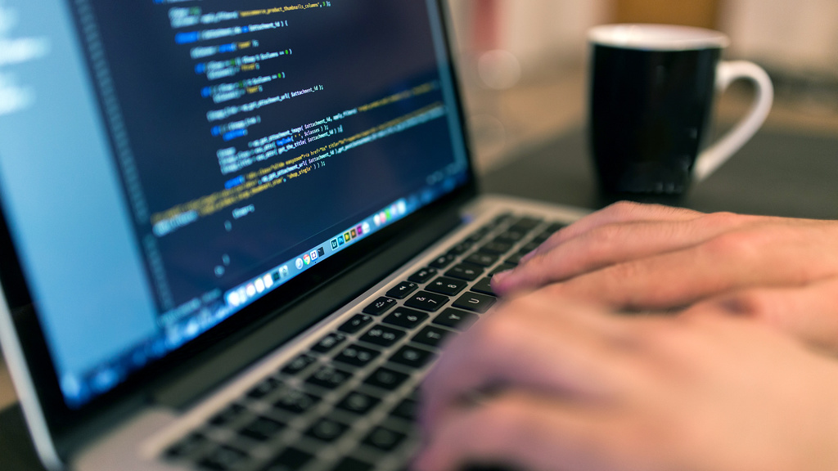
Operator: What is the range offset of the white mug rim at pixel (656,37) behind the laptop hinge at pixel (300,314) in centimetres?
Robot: 15.4cm
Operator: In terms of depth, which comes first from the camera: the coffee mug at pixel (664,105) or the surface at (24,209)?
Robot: the surface at (24,209)
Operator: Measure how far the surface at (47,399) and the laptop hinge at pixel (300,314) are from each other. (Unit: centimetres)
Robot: 10.6cm
